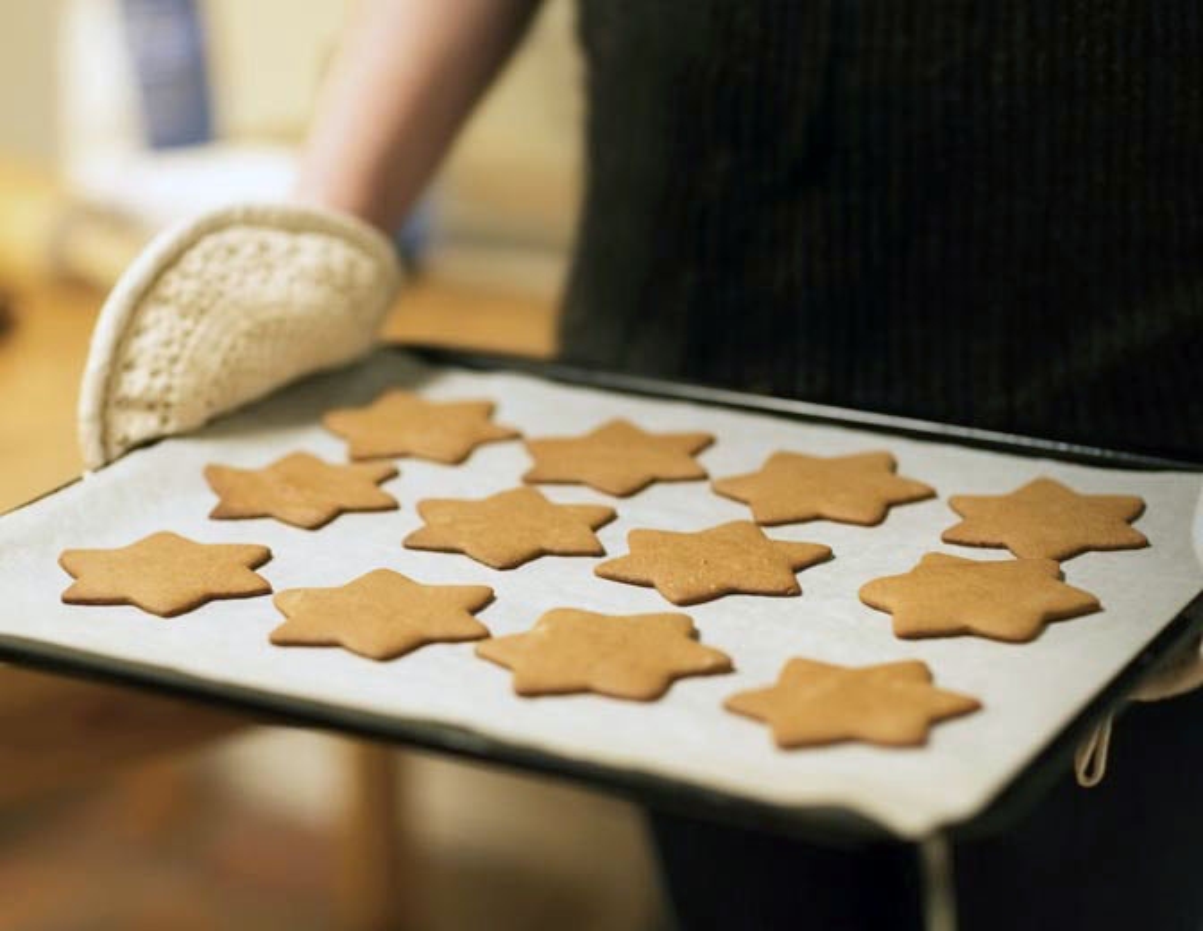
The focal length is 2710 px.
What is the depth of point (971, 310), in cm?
125.9
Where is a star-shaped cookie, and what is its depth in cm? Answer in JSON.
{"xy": [604, 654], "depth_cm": 97.5}
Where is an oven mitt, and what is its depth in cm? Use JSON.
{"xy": [230, 319], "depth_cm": 118.3}
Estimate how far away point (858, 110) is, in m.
1.253
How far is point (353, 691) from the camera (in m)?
0.949
